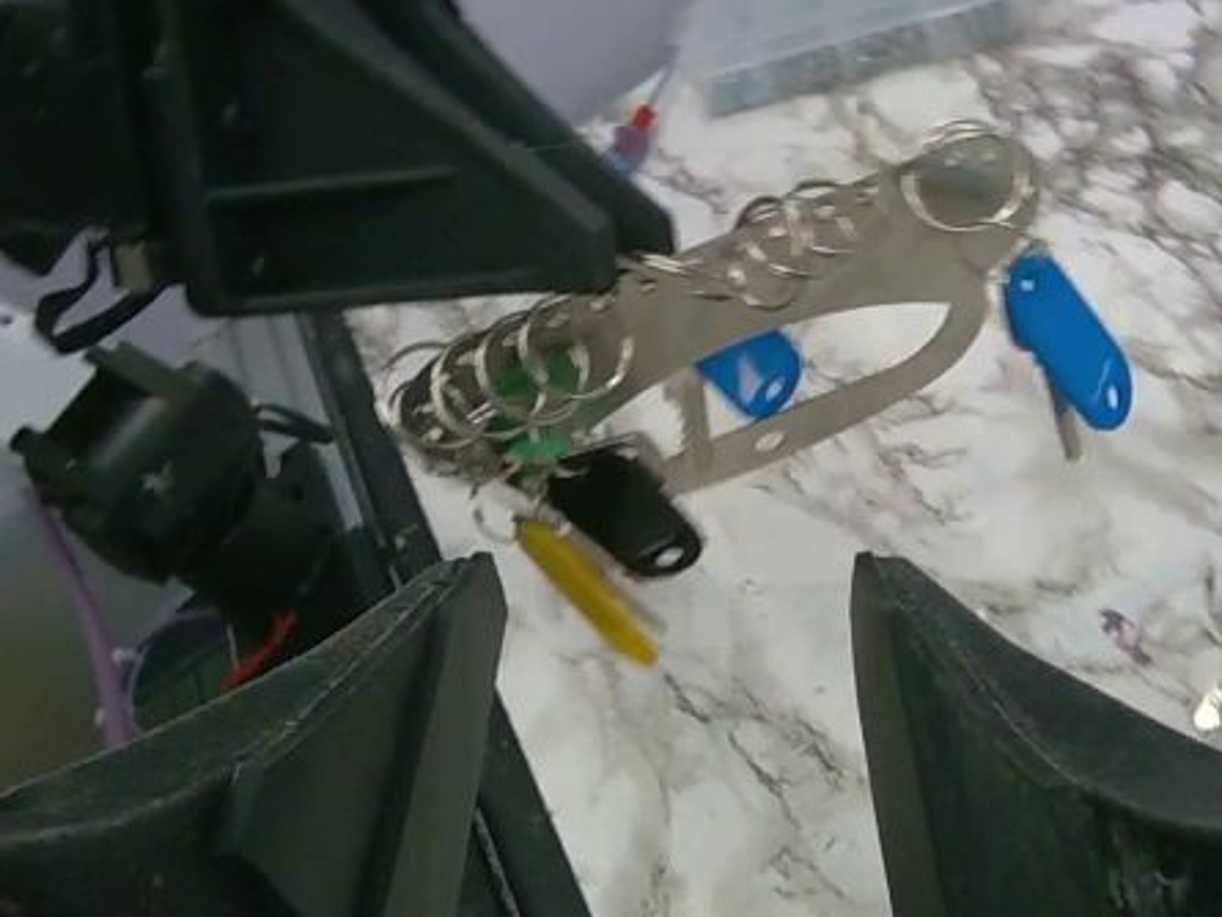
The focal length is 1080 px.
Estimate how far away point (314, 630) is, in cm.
52.7
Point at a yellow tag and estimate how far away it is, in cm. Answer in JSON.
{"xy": [553, 555], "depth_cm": 22.7}
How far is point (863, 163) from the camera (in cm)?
58.3
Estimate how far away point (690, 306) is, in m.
0.214
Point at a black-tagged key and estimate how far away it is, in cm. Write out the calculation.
Location: (613, 501)
Opposite edges: (567, 460), (691, 564)
Size in the image = √((691 - 567)² + (564 - 460)²) = 162 px
Actual size ≈ 3.3 cm
Distance = focal length · actual size / size in the image = 1080 · 3.3 / 162 = 22.0 cm
